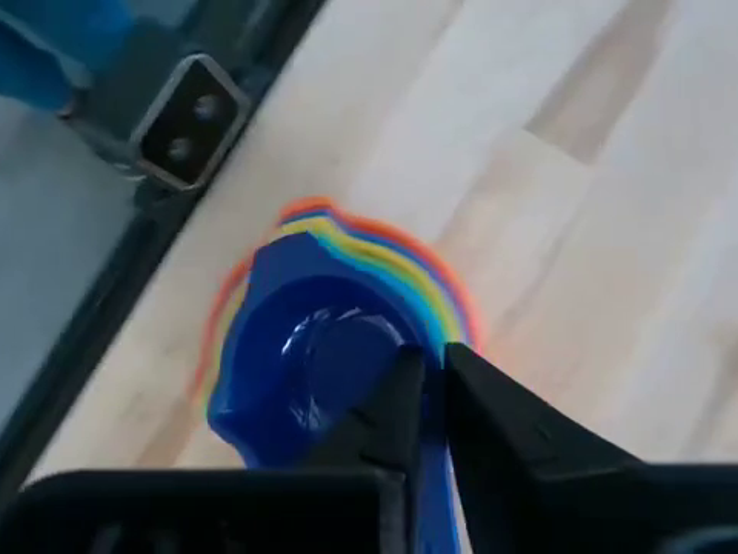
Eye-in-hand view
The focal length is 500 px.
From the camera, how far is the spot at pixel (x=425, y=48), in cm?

21.2 centimeters

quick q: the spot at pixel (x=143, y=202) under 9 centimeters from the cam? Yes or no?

No

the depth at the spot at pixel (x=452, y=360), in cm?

9.4 centimeters

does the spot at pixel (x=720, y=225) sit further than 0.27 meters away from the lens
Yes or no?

No

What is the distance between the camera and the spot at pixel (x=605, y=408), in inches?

7.6 inches

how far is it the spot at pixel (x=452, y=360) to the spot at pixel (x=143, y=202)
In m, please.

0.173 meters

